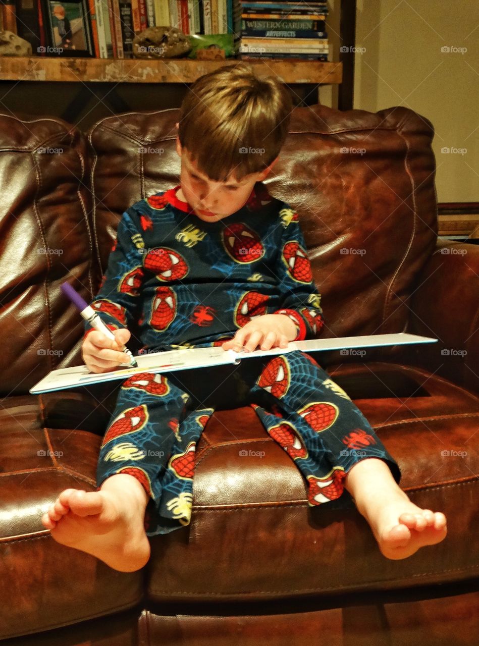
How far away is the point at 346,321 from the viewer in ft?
4.86

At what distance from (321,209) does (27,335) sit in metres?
0.76

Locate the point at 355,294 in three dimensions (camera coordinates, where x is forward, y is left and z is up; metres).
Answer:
(1.49, -0.29, 0.07)

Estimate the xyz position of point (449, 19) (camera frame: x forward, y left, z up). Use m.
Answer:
(2.26, -0.80, 1.16)

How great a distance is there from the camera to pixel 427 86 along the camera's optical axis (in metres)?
2.30

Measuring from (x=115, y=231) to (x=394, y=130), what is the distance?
760mm

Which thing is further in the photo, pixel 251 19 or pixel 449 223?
pixel 449 223

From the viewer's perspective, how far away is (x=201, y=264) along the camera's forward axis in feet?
4.16

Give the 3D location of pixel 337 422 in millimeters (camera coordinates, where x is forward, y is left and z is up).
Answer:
(972, -160, -163)

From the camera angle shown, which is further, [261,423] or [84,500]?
[261,423]

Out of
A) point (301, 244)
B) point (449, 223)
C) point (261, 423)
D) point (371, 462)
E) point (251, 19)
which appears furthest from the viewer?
point (449, 223)

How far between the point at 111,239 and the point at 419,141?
2.73 feet

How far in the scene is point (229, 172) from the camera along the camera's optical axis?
1.13m

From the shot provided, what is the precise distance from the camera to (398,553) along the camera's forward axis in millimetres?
822

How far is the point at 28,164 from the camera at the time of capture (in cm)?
138

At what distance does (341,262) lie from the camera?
146 centimetres

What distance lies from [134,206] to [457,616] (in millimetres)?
1022

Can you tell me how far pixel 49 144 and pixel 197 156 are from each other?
47 cm

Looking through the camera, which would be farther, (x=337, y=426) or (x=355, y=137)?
(x=355, y=137)

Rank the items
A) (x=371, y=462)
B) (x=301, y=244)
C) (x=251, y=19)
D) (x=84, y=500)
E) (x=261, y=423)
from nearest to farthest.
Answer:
(x=84, y=500), (x=371, y=462), (x=261, y=423), (x=301, y=244), (x=251, y=19)

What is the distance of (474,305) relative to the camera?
50.6 inches

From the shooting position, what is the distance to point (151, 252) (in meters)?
1.27

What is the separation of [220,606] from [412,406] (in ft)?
1.71
